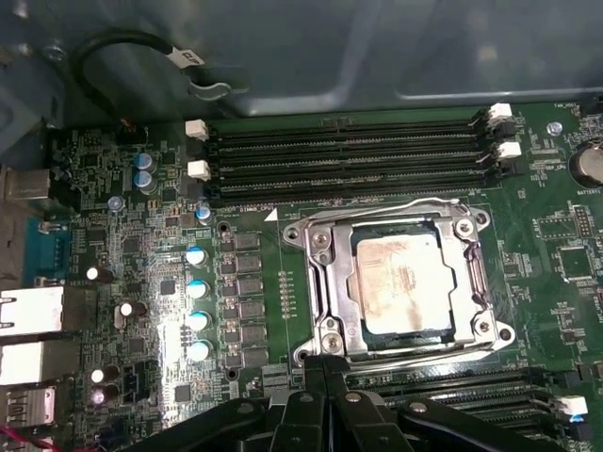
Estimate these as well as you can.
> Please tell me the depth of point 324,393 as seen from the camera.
about 4.8 in
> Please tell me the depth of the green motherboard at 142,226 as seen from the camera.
about 6.9 in
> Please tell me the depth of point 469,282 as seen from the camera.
about 6.8 in
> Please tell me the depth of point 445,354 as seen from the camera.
about 6.6 in
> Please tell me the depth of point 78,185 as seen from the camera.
about 7.0 in
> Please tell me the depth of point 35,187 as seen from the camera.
about 5.9 in
